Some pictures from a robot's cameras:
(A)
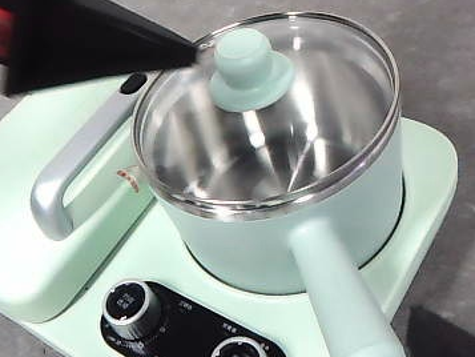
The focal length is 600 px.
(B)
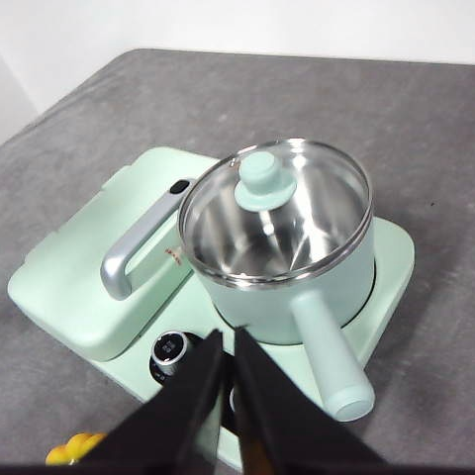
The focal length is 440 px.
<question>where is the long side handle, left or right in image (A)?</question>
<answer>right</answer>
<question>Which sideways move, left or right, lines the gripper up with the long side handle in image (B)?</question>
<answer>left</answer>
